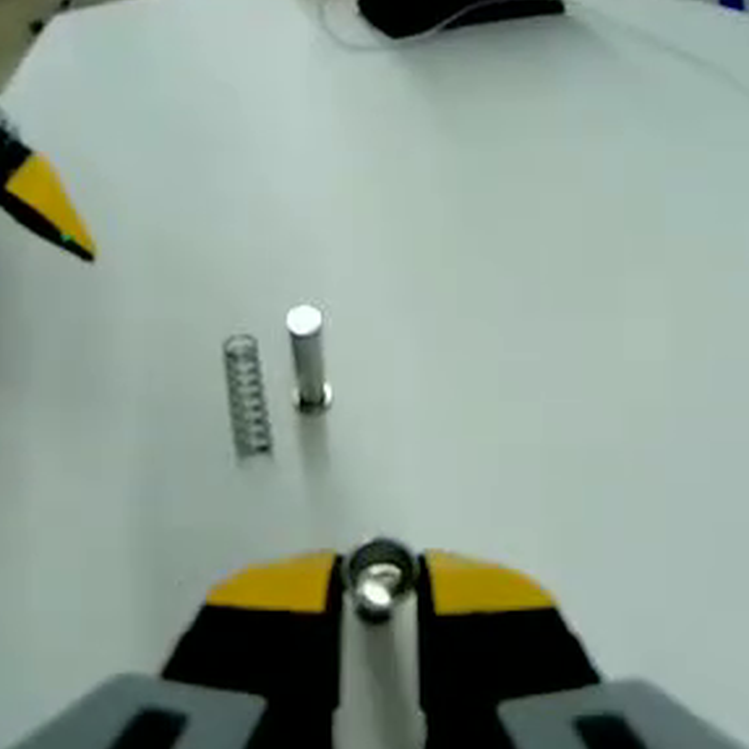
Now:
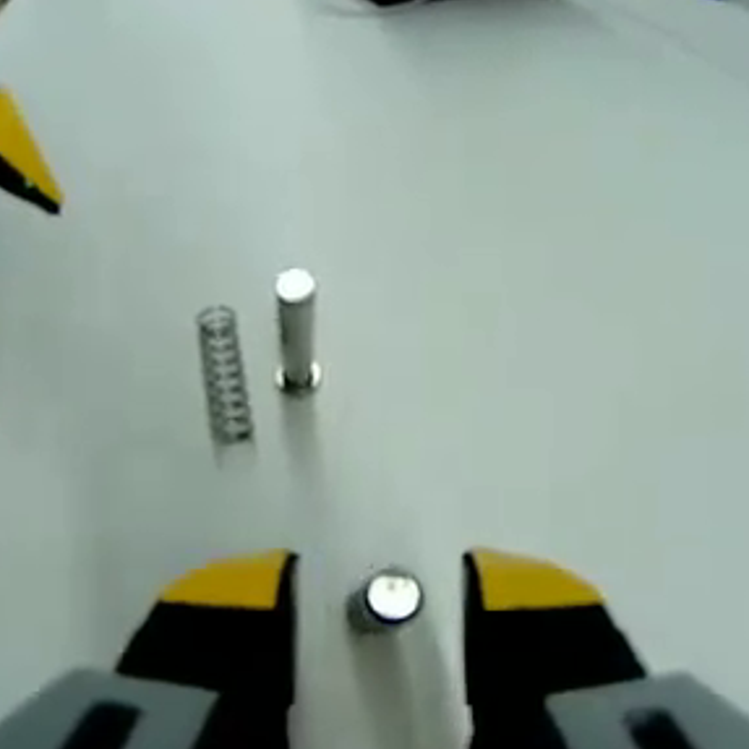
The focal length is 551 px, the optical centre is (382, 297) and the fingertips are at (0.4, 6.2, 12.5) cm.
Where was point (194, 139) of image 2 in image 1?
[217, 177]
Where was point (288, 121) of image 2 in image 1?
[305, 157]
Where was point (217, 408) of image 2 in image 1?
[241, 425]
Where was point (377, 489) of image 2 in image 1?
[382, 497]
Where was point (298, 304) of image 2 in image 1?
[307, 336]
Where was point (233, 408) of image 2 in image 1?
[254, 424]
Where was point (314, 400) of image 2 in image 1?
[326, 417]
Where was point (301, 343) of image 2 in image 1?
[312, 369]
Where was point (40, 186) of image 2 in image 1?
[76, 239]
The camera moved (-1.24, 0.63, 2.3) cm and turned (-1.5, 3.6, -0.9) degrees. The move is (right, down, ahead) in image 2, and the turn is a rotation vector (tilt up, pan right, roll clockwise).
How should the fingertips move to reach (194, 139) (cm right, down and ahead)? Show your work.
Same point in image 1: (217, 177)
Lens distortion: too large to triangulate
Depth ≈ 28.4 cm
Right of the camera ≈ -10.4 cm
Down from the camera ≈ -8.8 cm
Offset = (right, down, depth) − fingertips = (-10.4, -8.8, 28.4) − (0.4, 6.2, 12.5) = (-10.8, -15.0, 15.9) cm
Would the fingertips close on that exact spot? no
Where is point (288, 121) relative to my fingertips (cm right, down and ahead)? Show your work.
Same point in image 1: (305, 157)
Lens distortion: too large to triangulate
Depth ≈ 30.1 cm
Right of the camera ≈ -5.4 cm
Down from the camera ≈ -10.1 cm
Offset = (right, down, depth) − fingertips = (-5.4, -10.1, 30.1) − (0.4, 6.2, 12.5) = (-5.8, -16.3, 17.6) cm
Would the fingertips close on that exact spot? no
